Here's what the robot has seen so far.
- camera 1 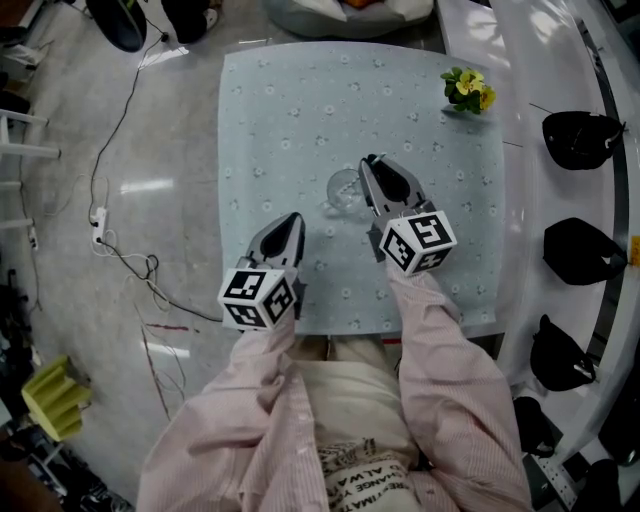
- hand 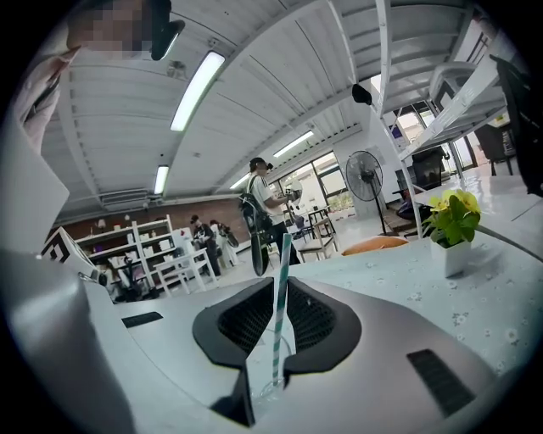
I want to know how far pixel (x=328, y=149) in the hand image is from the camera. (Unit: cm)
396 cm
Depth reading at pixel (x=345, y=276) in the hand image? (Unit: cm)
30 cm
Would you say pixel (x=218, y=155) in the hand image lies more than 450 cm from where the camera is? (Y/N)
N
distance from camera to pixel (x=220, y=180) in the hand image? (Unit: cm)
435 cm
